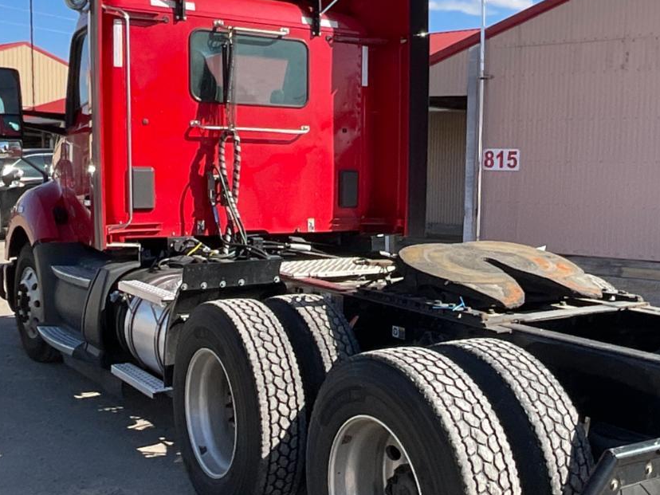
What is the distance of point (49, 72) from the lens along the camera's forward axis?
127ft

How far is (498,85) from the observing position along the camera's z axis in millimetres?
14492

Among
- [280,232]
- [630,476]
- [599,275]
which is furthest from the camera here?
[599,275]

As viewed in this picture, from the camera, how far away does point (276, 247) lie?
19.7ft

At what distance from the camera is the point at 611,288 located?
14.3ft

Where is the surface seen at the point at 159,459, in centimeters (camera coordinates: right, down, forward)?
(-96, 121, 508)

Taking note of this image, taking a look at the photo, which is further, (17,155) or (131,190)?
(17,155)

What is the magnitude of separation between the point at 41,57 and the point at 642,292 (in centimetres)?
3230

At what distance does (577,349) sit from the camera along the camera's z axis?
10.3ft

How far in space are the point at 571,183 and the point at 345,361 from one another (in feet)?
37.0

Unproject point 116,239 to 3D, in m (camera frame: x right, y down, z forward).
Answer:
(-1.34, -0.05, 5.71)

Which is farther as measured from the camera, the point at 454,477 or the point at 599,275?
the point at 599,275

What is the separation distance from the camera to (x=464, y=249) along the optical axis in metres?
4.55

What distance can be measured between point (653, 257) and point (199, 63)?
366 inches

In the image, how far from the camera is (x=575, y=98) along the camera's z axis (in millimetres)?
13583

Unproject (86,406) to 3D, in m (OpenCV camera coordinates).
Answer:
(-1.67, 1.10, 6.22)

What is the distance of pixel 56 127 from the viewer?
6.96m

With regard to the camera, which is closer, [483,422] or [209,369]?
[483,422]

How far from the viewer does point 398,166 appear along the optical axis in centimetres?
634

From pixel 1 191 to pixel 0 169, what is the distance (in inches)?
30.9

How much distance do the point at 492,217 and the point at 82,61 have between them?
9.59 metres

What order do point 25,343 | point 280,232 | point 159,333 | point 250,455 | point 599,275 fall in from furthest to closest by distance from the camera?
point 599,275
point 25,343
point 280,232
point 159,333
point 250,455

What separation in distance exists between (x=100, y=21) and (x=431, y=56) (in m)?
12.3
